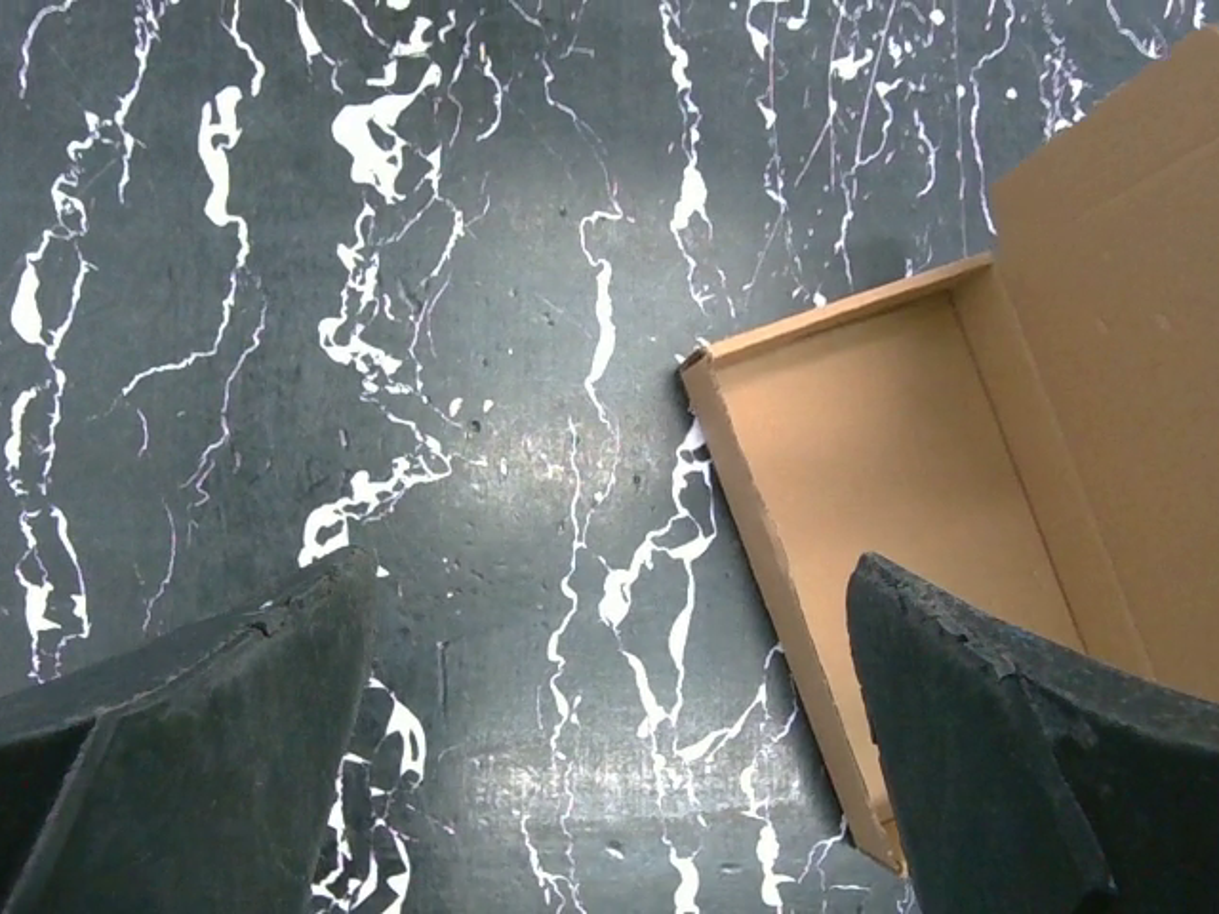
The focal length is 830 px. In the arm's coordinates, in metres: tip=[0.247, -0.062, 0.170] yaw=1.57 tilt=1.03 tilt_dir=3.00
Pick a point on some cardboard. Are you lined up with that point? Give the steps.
Cardboard: pixel (1039, 423)
Spot straight below the gripper: (517, 571)
Offset right in the image ~ 0.204 m
Offset up in the image ~ 0.058 m
Image right, in the arm's axes = (cos(yaw), sin(yaw)) = (cos(1.57), sin(1.57)) = (0.001, 1.000)
Image up, in the arm's axes = (-sin(yaw), cos(yaw)) = (-1.000, 0.001)
Move = offset right * image right + offset up * image up = 0.204 * (0.001, 1.000) + 0.058 * (-1.000, 0.001) = (-0.058, 0.204) m
Goal = tip + move = (0.247, -0.062) + (-0.058, 0.204) = (0.189, 0.142) m
Length of the move = sqrt((-0.058)**2 + 0.204**2) = 0.212 m
Lined up (within 0.02 m)? 0.212 >= 0.02, so no
